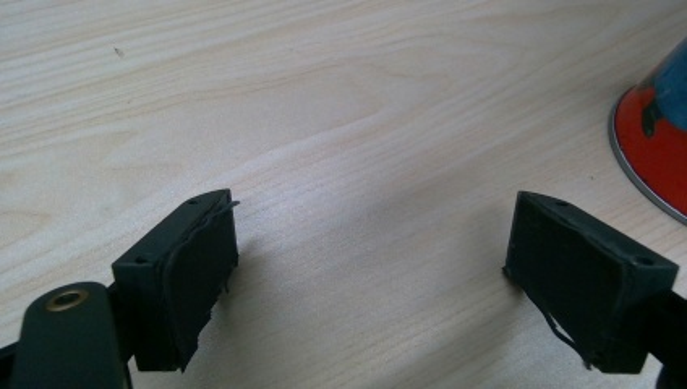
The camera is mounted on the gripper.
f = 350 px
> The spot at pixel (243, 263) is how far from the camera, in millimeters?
It's roughly 103mm from the lens.
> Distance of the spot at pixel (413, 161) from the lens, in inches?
About 4.8in from the camera.
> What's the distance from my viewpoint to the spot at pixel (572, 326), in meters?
Roughly 0.070m.
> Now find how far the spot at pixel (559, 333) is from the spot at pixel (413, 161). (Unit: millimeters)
Best guess: 65mm.
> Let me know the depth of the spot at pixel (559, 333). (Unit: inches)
Somewhere near 3.7in.
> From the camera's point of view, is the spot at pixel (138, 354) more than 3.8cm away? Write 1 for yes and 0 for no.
1
